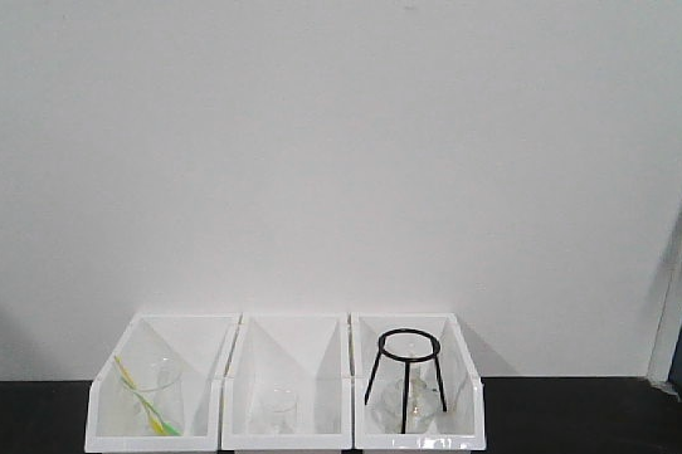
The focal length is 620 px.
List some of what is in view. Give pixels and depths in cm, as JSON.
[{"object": "small clear glass dish", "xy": [283, 393], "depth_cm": 92.2}, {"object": "black wire tripod stand", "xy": [405, 360], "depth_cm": 92.3}, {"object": "clear glass beaker", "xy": [157, 377], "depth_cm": 92.2}, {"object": "clear glass flask", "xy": [423, 391], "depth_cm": 82.6}, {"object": "yellow green stirring rod", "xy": [160, 426], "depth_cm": 83.2}]
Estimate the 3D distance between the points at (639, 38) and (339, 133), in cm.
39.0
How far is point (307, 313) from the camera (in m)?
0.917
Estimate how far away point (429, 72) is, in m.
0.778
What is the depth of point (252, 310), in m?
0.910
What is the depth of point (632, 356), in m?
0.953
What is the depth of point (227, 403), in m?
0.742
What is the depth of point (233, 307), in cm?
91.0
